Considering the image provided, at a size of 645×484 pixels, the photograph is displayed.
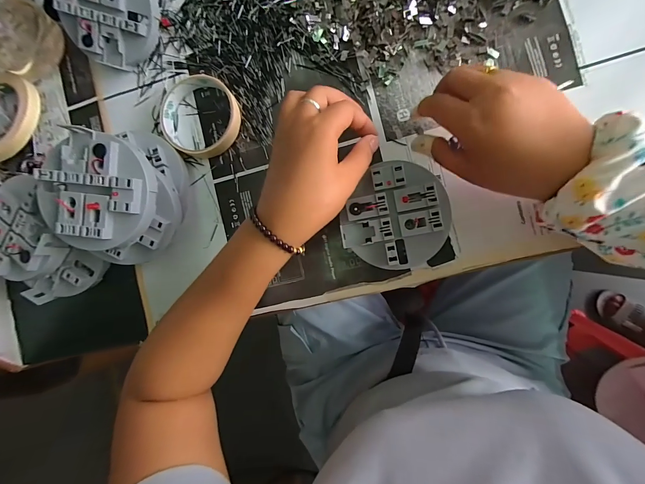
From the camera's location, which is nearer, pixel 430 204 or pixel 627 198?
pixel 627 198

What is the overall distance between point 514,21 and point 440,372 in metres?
0.380

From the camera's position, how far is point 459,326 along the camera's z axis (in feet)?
1.402

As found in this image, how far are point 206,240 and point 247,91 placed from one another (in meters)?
0.168

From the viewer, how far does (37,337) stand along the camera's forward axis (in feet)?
1.218

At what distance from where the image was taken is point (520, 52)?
280 mm

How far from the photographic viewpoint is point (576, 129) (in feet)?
0.655

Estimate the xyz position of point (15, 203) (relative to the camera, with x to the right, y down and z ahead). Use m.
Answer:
(-0.297, -0.038, 0.275)

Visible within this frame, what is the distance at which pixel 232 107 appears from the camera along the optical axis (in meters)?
0.301

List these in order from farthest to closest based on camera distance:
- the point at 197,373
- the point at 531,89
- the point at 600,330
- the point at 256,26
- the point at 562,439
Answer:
the point at 600,330 > the point at 256,26 > the point at 197,373 > the point at 531,89 > the point at 562,439

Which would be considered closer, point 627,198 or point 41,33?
point 627,198

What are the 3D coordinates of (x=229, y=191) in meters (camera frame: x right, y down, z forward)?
(-0.103, -0.056, 0.319)

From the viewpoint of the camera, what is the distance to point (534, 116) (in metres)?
0.200

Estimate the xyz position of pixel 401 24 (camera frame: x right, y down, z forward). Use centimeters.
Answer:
(7.7, -21.4, 28.6)

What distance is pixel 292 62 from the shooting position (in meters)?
0.306

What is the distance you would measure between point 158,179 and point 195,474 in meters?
0.233

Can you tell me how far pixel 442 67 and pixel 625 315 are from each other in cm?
106.4

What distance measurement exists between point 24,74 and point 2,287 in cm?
25.0

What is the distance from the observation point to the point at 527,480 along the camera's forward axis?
0.171 metres

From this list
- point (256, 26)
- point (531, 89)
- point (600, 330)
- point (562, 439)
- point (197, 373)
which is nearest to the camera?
point (562, 439)

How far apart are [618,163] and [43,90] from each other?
0.548 metres

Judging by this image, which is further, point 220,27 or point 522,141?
point 220,27

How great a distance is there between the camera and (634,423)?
0.481 m
